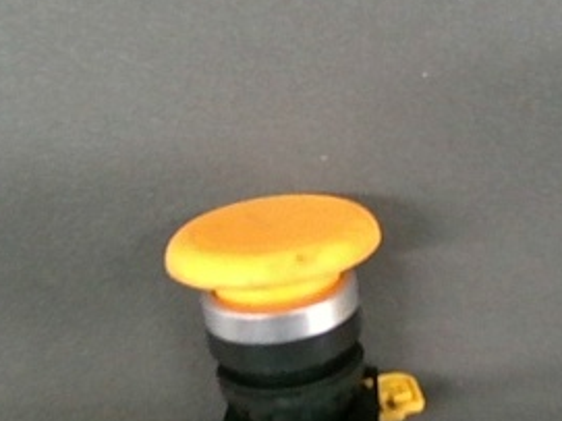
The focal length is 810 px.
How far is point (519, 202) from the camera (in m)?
0.164
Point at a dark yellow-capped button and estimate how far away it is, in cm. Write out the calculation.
Location: (278, 251)
Endpoints: (166, 253), (370, 253)
Span in the image = 370 - 166 = 204 px
True span ≈ 3.8 cm
Distance = focal length × true span / span in the image = 810 × 3.8 / 204 = 15.1 cm
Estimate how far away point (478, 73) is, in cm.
15.7
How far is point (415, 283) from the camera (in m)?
0.169
